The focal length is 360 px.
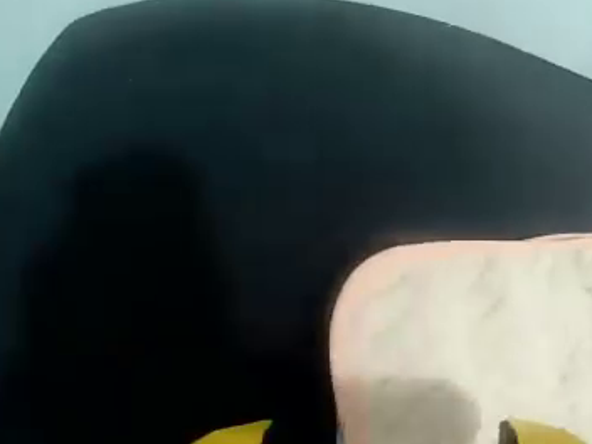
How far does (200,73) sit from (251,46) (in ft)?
0.13

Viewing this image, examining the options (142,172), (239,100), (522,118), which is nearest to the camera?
(142,172)

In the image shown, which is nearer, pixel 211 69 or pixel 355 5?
pixel 211 69

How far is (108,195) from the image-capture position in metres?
0.13

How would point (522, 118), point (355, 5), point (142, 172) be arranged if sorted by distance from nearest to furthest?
point (142, 172) < point (522, 118) < point (355, 5)

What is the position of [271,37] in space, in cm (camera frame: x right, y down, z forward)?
(-2.1, -11.7, 20.5)

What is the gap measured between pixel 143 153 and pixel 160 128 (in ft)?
0.05

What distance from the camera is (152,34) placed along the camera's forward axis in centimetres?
19.7

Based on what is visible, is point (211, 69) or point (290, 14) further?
point (290, 14)

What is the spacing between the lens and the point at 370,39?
224mm

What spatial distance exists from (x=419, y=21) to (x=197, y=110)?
219mm

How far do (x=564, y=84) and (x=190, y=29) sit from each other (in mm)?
348

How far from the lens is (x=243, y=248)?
12.6 cm

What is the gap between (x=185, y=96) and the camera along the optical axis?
16.5 cm

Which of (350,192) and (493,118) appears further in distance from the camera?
(493,118)

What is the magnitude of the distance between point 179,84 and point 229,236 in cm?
9.5

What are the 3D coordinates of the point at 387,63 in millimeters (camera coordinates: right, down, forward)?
(53, -104, 208)

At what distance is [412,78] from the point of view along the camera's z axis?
20.3 cm

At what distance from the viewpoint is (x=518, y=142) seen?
0.617ft

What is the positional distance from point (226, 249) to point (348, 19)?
8.21 inches

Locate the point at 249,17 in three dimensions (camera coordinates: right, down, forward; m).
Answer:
(-0.040, -0.143, 0.220)

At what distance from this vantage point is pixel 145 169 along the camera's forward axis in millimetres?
139

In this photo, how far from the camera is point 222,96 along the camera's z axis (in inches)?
6.61
